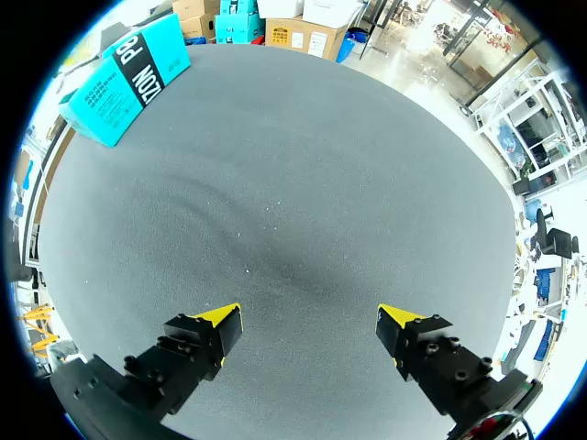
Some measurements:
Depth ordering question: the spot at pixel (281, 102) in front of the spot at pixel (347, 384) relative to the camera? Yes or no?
no
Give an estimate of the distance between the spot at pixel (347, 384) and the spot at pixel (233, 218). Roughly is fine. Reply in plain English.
Approximately 217 mm.
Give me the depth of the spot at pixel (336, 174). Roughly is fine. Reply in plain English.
204 mm.
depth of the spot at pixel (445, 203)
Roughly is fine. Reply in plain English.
Maybe 223 mm.
